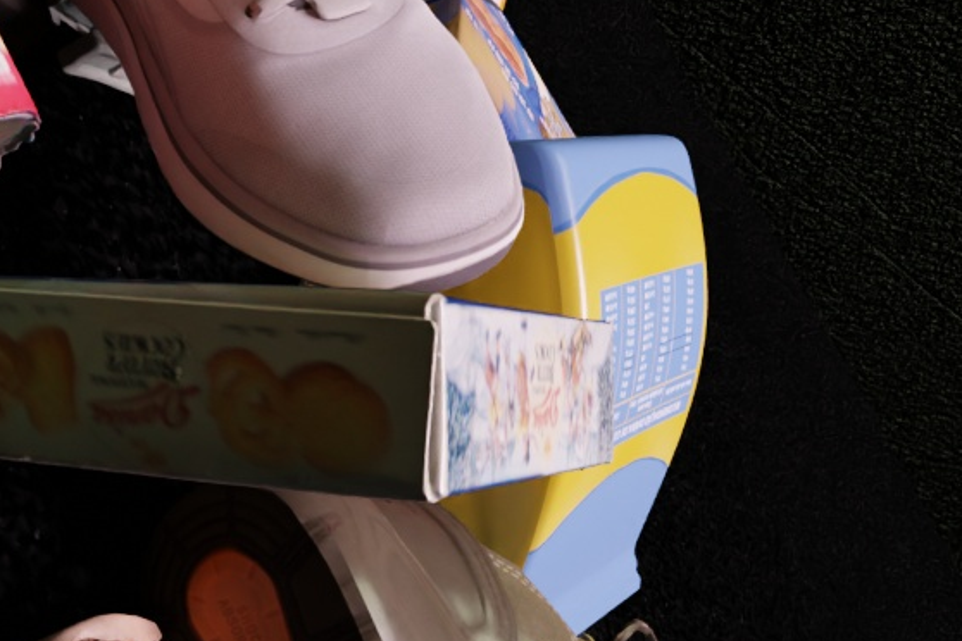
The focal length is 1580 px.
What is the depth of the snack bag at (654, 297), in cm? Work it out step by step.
Opposite edges: (585, 136), (575, 633)
Physical size ≈ 20.5 cm
Size in pixels = √((585 − 575)² + (633 − 136)²) = 497 px
Distance = focal length × physical size / size in pixels = 1580 × 20.5 / 497 = 65.2 cm
